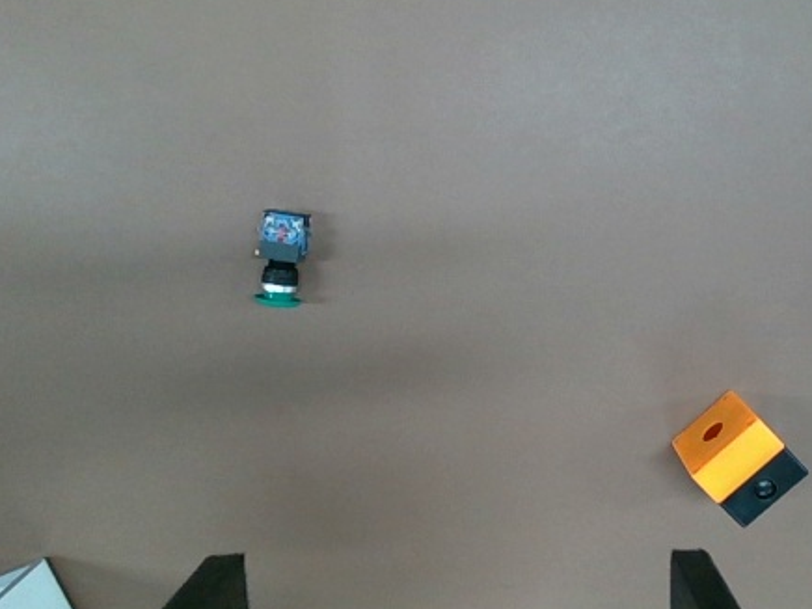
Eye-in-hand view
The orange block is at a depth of 57.3cm.
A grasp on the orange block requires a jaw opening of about 7.0cm.
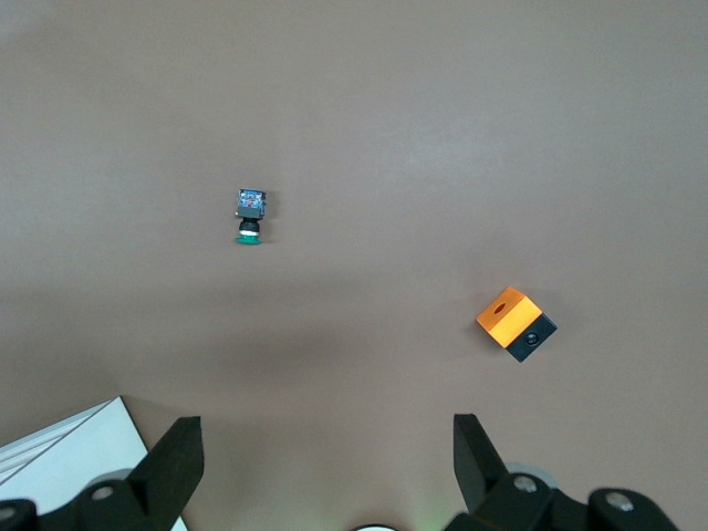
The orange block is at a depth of 57.9cm.
